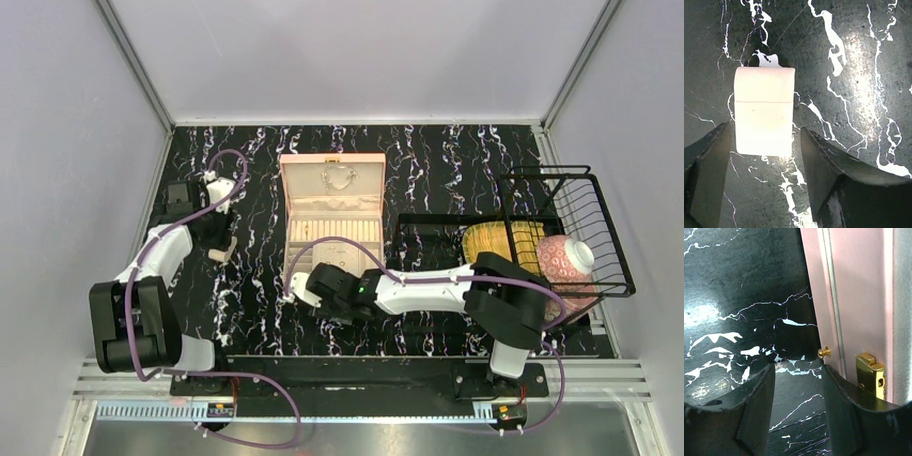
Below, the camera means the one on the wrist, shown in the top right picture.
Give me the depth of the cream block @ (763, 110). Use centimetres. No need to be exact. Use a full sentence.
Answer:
The distance between the lens and the cream block @ (763, 110) is 17 centimetres.
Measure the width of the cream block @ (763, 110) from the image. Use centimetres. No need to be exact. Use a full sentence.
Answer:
To grasp the cream block @ (763, 110), the gripper must open about 4 centimetres.
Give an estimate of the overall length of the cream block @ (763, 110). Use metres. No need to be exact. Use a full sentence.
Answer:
From one end to the other, the cream block @ (763, 110) is roughly 0.07 metres.
